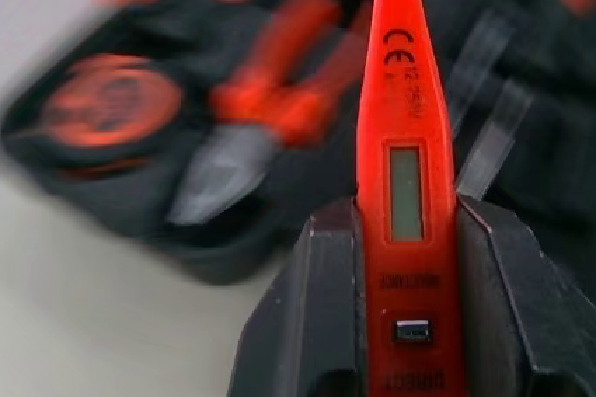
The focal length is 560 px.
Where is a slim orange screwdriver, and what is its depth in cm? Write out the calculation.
Position in the image: (404, 163)
Edges: (358, 183), (453, 179)
Apparent size = √((453 − 358)² + (183 − 179)²) = 95 px
Real size ≈ 1.6 cm
Depth = focal length × real size / apparent size = 560 × 1.6 / 95 = 9.4 cm
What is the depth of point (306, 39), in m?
0.26
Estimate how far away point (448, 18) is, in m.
0.26
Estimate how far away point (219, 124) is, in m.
0.22
